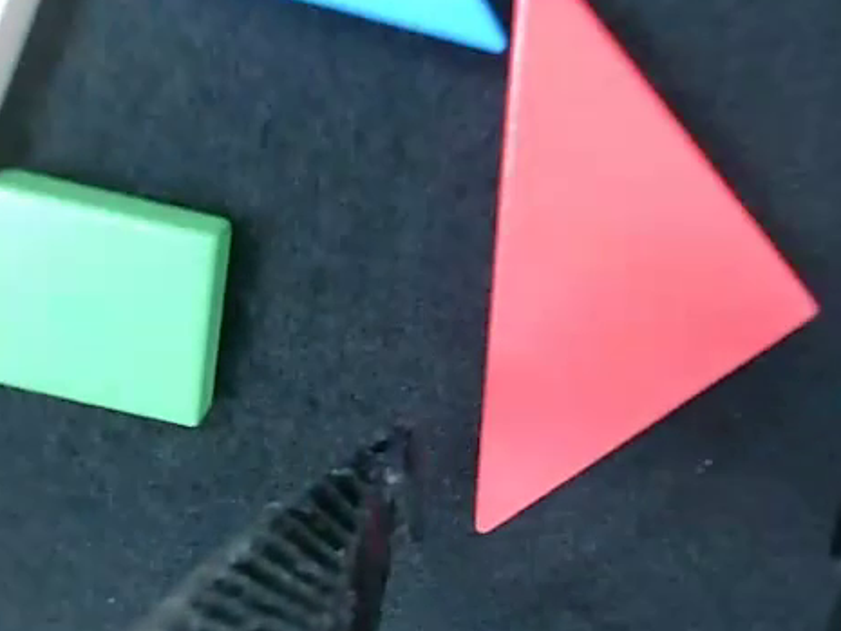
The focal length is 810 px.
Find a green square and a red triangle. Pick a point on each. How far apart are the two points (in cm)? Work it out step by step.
Green square: pixel (102, 288), depth ≈ 13.0 cm
Red triangle: pixel (617, 261), depth ≈ 12.6 cm
Offset in the image plane ≈ 8.1 cm
Depth offset = 13.0 − 12.6 = 0.4 cm
Distance = √(offset in the image plane² + depth offset²) = √(8.1² + 0.4²) = 8.1 cm
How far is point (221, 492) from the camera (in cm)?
15.7
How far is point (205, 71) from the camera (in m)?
0.121
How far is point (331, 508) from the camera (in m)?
0.106
